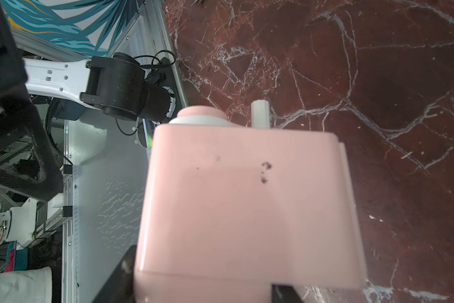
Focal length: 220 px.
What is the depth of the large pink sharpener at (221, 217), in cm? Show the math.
Real span ≈ 7.4 cm
Edge pixels: (143, 207), (360, 236)
Span in pixels = √((360 − 143)² + (236 − 207)²) = 219 px
Depth = focal length × real span ÷ span in pixels = 220 × 7.4 ÷ 219 = 7.4 cm
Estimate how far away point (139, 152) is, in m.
0.47
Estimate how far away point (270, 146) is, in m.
0.08
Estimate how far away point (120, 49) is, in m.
0.62
